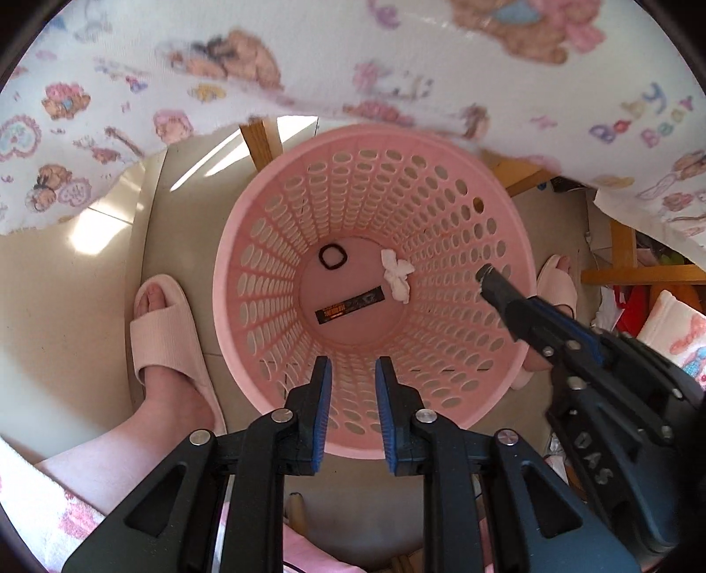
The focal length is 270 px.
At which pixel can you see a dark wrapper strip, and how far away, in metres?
[351,305], 0.379 metres

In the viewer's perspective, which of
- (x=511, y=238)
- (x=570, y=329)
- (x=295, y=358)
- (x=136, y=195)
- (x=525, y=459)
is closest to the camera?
(x=525, y=459)

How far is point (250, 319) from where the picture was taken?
19.1 centimetres

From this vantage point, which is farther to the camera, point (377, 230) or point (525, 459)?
point (377, 230)

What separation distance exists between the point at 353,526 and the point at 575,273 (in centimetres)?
70.8

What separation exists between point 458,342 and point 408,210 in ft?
0.490

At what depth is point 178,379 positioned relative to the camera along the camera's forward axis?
287 millimetres

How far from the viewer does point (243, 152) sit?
0.353 metres

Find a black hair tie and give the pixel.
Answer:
[332,257]

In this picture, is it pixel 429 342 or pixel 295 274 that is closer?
pixel 429 342

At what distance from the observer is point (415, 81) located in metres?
0.049

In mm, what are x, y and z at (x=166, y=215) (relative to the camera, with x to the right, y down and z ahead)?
(-288, -123, 338)

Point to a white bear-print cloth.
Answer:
(353, 57)

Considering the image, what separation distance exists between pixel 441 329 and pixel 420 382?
0.075 meters

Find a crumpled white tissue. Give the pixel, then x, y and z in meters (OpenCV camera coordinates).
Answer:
[397, 274], at (0.065, -0.027, 0.373)

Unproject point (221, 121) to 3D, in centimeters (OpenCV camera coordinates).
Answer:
(-6.1, -8.1, 9.8)

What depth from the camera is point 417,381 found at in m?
0.256

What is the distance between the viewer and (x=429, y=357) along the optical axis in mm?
282

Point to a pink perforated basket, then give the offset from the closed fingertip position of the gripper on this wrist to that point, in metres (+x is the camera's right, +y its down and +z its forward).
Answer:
(441, 185), offset (0.081, -0.131, 0.087)

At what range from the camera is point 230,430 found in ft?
1.175

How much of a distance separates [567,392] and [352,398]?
19.9cm

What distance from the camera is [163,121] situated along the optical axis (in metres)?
0.089
